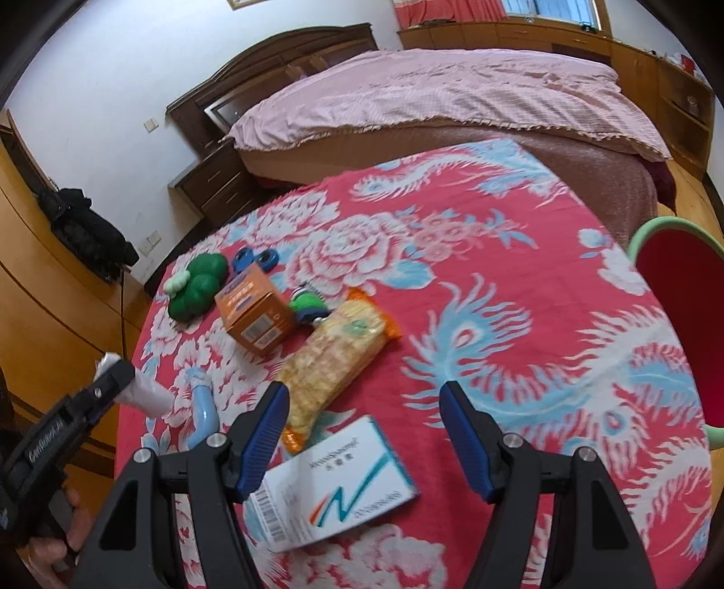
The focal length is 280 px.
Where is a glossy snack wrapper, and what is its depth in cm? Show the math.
Pixel: (335, 358)
Edge pixels: (298, 349), (345, 388)
Size in pixels = sqrt((345 - 298)^2 + (388 - 349)^2) = 61 px
Actual size ≈ 3.8 cm
Depth = focal length * actual size / size in pixels = 280 * 3.8 / 61 = 17.4 cm
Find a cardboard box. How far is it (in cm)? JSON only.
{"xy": [254, 313], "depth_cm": 17.7}
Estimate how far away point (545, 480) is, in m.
0.059
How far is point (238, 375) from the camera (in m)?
0.204
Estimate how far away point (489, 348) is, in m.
0.151
